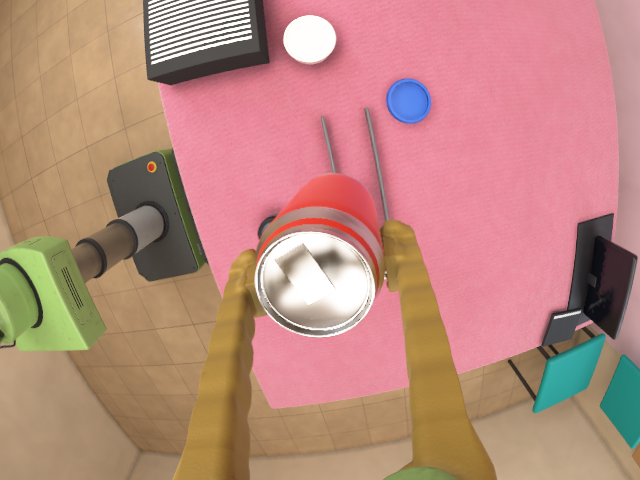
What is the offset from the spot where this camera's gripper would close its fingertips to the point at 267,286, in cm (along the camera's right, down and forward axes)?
(-2.3, 1.0, -4.5)

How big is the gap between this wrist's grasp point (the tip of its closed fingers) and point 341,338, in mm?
790

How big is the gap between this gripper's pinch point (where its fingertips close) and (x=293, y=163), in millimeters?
602

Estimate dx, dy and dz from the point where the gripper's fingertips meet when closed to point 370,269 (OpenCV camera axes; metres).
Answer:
(0.017, 0.002, -0.057)

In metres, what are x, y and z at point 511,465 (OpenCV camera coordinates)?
(1.396, 1.644, 1.591)

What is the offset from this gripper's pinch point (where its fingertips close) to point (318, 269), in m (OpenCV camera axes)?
(-0.002, 0.002, -0.052)

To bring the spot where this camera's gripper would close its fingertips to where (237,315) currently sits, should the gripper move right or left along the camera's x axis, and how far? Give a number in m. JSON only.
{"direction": "left", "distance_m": 0.034}

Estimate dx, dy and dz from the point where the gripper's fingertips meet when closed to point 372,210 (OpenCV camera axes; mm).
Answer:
(27, -25, -4)

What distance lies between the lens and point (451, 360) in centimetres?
7.1

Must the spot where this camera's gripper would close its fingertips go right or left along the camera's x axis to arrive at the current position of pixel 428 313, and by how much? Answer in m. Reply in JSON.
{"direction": "right", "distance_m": 0.032}

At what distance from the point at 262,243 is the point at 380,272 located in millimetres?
50

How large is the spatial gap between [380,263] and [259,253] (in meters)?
0.05

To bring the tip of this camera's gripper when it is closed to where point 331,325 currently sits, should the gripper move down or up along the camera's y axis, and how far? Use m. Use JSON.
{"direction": "down", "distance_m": 0.027}

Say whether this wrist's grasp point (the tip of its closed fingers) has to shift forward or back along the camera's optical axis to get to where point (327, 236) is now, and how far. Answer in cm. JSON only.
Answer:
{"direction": "back", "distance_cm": 5.6}

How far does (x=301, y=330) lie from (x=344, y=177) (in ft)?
0.35

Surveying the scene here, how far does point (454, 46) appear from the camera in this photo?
635 mm

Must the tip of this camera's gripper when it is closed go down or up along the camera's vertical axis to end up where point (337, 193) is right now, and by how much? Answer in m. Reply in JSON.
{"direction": "up", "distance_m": 0.032}

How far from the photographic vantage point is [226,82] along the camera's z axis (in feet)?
2.20

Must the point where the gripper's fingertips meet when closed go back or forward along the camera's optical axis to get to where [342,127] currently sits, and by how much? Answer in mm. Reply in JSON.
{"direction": "forward", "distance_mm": 538}

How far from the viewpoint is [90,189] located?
148.7 cm
